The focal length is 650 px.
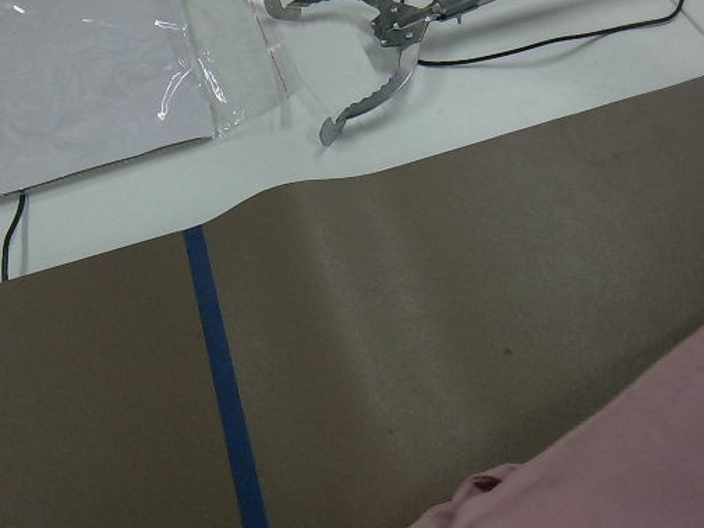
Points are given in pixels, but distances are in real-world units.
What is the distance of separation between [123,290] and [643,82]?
41.4 centimetres

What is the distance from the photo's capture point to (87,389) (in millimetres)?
287

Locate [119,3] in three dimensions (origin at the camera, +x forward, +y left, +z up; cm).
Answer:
(60.1, 21.3, 23.8)

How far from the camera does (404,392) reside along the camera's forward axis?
0.273 m

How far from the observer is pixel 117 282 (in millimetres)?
317

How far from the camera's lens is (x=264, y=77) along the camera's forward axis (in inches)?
21.28

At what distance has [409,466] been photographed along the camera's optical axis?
0.842 ft

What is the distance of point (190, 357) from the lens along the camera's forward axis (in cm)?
29.1

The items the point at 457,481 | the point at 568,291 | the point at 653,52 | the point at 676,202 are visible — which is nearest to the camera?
the point at 457,481

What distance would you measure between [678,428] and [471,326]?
9.1cm

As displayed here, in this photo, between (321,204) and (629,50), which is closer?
(321,204)

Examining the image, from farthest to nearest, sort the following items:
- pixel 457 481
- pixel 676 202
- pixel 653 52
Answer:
pixel 653 52
pixel 676 202
pixel 457 481

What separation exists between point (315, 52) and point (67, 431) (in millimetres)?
383

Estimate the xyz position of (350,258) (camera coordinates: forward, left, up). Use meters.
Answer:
(0.312, 0.001, 0.003)

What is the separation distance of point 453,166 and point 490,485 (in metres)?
0.162

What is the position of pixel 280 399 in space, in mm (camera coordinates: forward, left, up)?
(277, 31, -58)

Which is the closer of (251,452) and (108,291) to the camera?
(251,452)

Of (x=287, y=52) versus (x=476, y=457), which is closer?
(x=476, y=457)

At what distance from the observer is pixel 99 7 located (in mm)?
600

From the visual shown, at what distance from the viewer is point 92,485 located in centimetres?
26.4

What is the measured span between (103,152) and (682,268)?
1.355ft

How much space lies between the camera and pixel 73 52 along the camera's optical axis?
0.571m

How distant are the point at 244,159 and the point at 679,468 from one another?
36.0 centimetres
